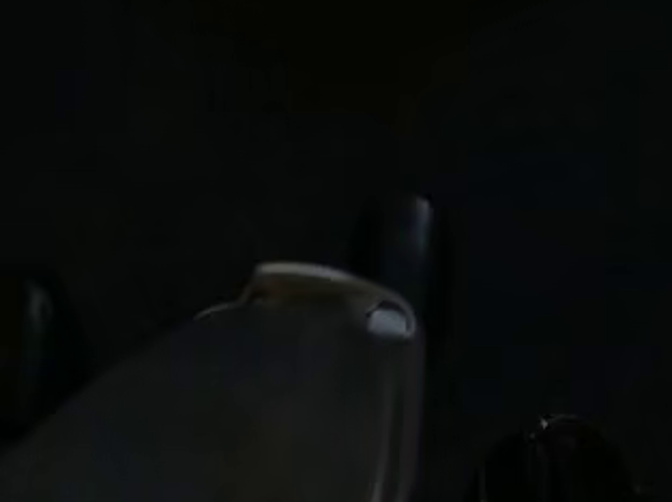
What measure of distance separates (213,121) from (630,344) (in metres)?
0.356

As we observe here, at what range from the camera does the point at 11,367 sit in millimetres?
628

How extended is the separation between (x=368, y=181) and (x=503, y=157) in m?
0.102

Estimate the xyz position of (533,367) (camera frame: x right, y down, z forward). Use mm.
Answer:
(150, 89, 646)

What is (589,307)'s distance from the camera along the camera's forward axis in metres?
0.642

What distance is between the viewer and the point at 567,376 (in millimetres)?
644

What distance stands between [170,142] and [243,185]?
2.46 inches

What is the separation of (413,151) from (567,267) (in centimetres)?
14.5

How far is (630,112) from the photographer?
0.636 m

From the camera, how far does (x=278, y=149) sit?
0.665 meters

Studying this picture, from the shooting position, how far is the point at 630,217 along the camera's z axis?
0.638 meters

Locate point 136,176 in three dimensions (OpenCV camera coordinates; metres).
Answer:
(-0.145, -0.054, 0.680)

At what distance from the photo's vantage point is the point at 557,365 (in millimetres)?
645

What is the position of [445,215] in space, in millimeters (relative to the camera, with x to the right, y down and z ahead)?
(83, -26, 649)

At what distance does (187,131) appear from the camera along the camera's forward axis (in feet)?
2.214

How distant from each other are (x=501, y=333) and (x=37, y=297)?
0.337 meters

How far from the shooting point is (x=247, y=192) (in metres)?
0.668
